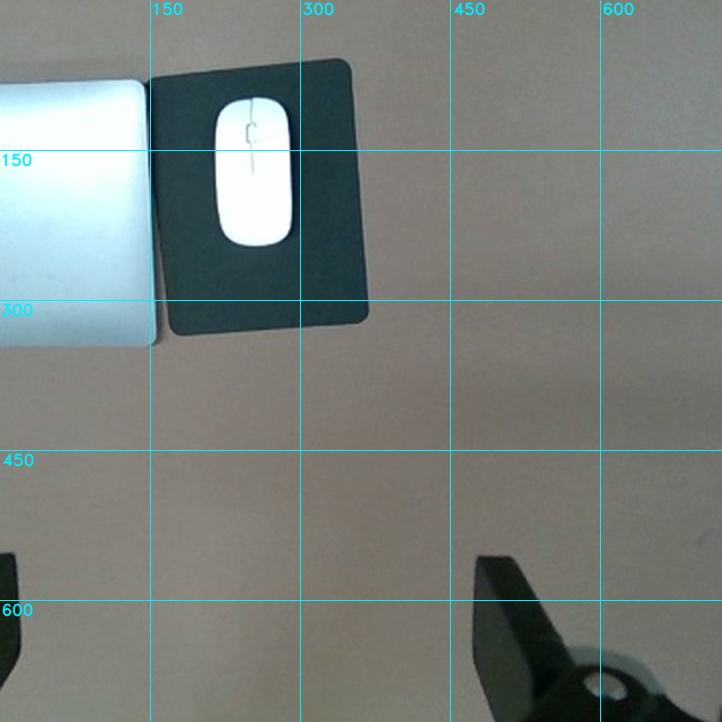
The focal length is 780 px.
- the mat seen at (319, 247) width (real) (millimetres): 163
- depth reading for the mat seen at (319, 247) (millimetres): 621
